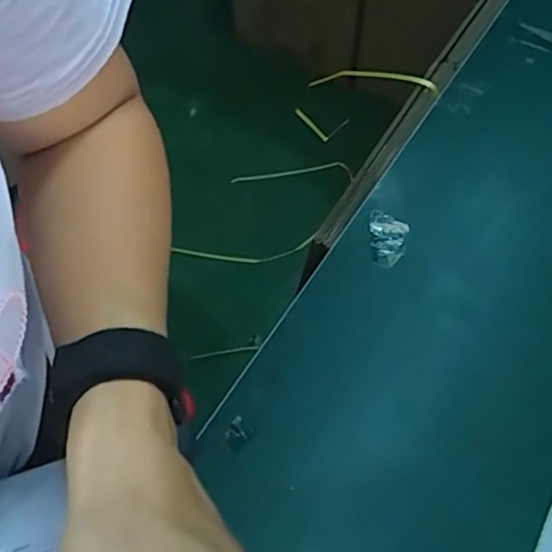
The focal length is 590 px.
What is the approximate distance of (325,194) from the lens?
1722mm

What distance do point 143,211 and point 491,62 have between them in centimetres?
77.6

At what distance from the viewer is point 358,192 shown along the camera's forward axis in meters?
0.739

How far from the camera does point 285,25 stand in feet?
5.927

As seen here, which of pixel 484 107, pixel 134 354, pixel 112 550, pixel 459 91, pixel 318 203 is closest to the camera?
pixel 112 550

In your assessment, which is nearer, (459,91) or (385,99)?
(459,91)

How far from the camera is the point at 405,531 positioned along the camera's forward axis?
1.935ft

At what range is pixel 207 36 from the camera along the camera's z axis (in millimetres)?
2097

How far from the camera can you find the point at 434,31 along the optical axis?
164.6 centimetres

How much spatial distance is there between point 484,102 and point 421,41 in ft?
2.916

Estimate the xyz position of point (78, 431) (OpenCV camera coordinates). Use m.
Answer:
(-0.073, 0.058, 0.218)

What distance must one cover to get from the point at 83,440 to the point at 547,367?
542 mm

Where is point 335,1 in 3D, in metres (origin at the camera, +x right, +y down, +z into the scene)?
(0.163, -0.757, 1.621)

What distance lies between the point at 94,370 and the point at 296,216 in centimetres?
150.2

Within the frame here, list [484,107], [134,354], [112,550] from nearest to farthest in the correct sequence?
[112,550]
[134,354]
[484,107]

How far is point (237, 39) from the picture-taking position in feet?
6.617

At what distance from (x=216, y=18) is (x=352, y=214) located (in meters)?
1.612

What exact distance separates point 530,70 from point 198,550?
88.5cm

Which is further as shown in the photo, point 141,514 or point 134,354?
point 134,354

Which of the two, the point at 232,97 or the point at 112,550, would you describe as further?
the point at 232,97

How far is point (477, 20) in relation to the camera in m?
1.007

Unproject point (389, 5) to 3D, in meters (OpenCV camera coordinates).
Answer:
(0.341, -0.809, 1.762)

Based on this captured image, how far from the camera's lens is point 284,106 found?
2.005m
